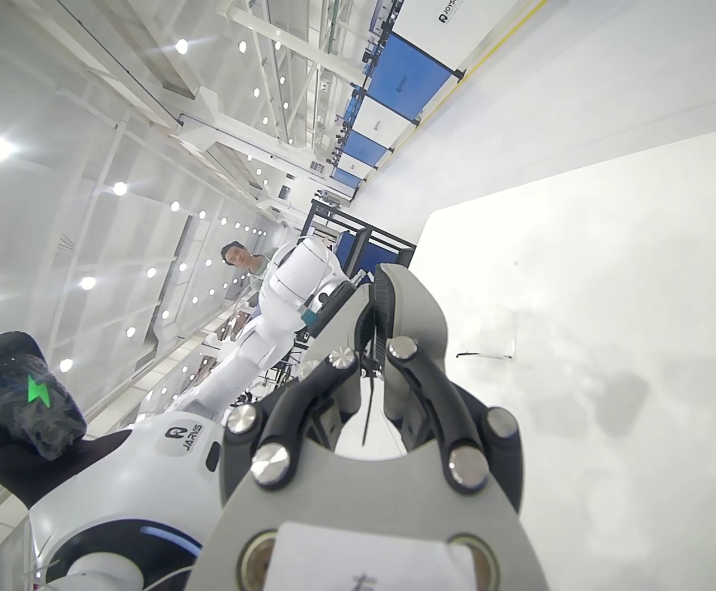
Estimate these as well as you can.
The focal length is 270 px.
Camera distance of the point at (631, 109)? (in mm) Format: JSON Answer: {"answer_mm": 1163}
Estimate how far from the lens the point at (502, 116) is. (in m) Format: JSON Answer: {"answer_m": 2.218}
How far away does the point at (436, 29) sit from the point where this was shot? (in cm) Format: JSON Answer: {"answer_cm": 296.3}
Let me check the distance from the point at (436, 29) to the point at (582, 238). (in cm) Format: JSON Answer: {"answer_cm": 386.2}
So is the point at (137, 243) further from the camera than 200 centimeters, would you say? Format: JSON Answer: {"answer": true}
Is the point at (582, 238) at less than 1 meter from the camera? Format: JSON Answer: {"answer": true}
